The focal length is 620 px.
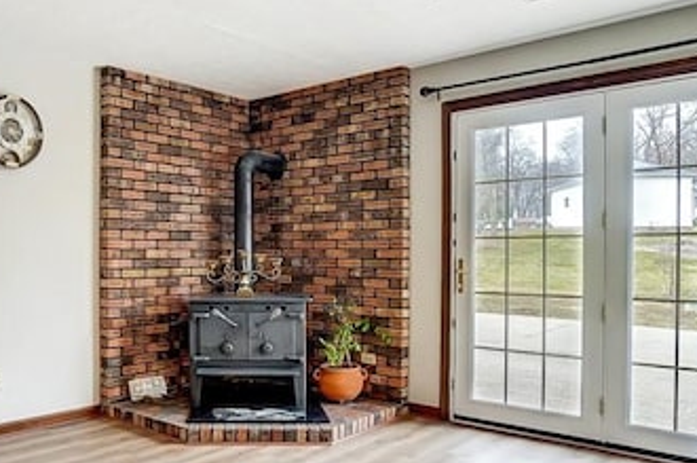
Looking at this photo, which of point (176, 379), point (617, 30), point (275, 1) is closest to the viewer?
point (275, 1)

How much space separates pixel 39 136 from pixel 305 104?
212 cm

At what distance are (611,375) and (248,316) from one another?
2180 mm

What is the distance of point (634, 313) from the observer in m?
3.86

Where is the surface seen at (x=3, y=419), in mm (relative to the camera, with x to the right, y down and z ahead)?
(-2161, 1181, 3573)

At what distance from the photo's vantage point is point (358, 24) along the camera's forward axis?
3.70 meters

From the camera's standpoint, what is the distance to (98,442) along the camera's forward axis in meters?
3.52

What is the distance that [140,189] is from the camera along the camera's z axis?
4.40m

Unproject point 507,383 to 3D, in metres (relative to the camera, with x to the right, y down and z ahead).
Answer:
(0.99, 0.99, 4.27)

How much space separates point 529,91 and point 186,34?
2166 millimetres

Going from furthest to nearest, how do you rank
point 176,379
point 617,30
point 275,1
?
1. point 176,379
2. point 617,30
3. point 275,1

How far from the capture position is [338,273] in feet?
16.0

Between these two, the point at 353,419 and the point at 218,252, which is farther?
the point at 218,252

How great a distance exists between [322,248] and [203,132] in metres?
1.34

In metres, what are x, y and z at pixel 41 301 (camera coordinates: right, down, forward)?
(-2.03, 0.46, 3.81)

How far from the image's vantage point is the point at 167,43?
151 inches

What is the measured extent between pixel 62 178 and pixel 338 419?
2.42 meters

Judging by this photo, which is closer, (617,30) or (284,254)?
(617,30)

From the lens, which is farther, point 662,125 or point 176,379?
point 176,379

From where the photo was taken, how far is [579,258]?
4.03 m

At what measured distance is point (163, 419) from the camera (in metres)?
3.78

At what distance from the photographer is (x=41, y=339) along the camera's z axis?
3802mm

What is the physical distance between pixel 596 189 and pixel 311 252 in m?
2.06
